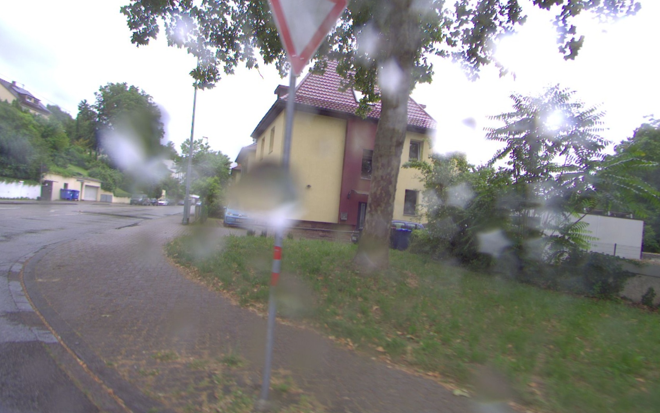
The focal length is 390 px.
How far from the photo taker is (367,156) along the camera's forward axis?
2276cm

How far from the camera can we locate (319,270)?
729 centimetres

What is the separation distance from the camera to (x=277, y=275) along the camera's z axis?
22.6ft

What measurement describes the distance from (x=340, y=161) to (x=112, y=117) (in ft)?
226

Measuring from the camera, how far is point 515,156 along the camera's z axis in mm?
11257

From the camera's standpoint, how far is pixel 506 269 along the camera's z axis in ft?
35.3

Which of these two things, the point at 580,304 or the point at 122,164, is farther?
the point at 122,164

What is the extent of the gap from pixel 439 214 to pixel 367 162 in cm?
1347

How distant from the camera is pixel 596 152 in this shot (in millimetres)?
10441

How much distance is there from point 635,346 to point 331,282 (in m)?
4.29

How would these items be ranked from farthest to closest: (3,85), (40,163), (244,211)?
(3,85)
(40,163)
(244,211)

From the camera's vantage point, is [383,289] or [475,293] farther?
[475,293]

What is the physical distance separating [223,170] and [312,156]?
18.0 meters

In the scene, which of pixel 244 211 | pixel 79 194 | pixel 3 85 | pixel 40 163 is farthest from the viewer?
pixel 3 85

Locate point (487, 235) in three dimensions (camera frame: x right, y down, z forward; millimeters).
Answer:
(4187, 753, 10344)

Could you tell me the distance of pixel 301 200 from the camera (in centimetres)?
2144

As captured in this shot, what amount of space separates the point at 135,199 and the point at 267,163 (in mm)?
47633

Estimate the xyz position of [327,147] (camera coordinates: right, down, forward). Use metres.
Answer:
(-0.15, -3.22, 21.94)

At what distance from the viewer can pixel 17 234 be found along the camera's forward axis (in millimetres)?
10270

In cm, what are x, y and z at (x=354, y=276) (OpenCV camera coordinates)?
(45, 123, 701)

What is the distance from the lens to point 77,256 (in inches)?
302

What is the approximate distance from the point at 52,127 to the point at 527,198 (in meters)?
55.3

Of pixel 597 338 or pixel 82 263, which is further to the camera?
pixel 82 263
